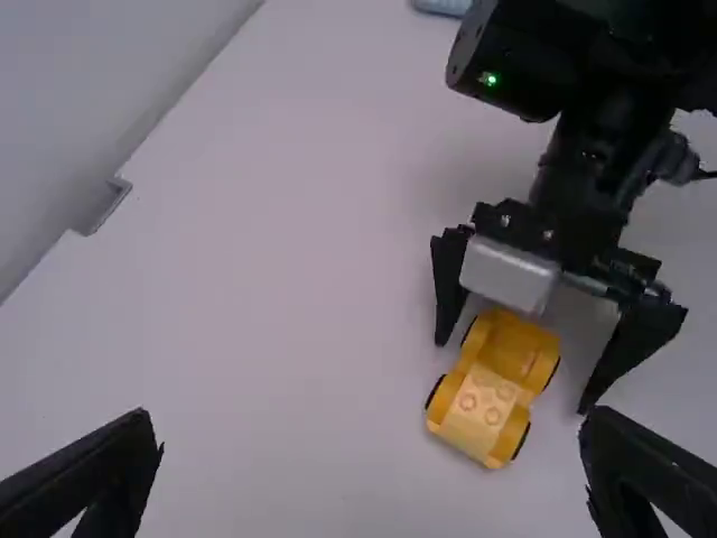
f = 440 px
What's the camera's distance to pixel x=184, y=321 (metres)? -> 0.351
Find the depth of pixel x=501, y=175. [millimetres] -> 370
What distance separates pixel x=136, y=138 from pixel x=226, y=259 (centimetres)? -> 21.1
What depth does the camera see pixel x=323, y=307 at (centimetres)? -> 33.9
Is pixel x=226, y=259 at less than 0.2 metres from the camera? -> no
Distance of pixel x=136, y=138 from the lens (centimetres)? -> 47.0
